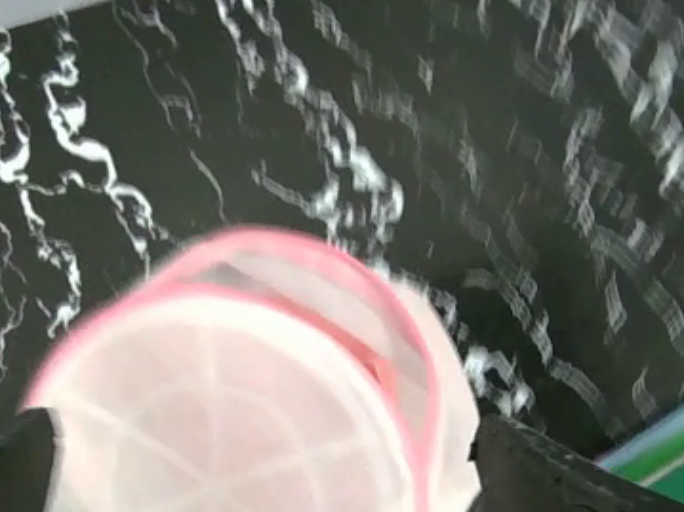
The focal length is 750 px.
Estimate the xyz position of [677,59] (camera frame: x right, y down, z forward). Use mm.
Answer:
(224, -130, 535)

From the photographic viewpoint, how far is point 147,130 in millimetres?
451

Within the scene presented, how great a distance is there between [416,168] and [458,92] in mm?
66

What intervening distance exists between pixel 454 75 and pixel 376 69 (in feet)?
0.167

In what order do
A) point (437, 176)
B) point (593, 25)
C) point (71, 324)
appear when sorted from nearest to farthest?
1. point (71, 324)
2. point (437, 176)
3. point (593, 25)

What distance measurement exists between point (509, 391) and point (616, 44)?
0.264 m

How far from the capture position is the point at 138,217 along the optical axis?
425 millimetres

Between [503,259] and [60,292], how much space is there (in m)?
0.255

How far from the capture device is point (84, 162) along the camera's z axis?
43.5 cm

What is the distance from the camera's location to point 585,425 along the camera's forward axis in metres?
0.409

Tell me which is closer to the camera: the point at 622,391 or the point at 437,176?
the point at 622,391

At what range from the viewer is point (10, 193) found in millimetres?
420

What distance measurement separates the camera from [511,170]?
0.476 m

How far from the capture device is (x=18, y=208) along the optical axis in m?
0.417

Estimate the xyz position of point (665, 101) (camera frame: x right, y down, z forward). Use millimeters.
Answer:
(211, -100, 517)

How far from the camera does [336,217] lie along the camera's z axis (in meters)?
0.443

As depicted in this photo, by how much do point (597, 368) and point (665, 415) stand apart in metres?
0.044

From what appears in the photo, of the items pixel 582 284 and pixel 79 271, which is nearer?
pixel 79 271

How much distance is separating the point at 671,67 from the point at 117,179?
37.3 cm

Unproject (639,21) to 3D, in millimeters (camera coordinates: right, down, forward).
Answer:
(202, -159, 545)

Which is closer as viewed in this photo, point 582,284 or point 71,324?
point 71,324

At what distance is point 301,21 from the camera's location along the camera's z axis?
0.504 m

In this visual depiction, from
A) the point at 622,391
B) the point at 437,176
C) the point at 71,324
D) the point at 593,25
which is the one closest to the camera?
the point at 71,324
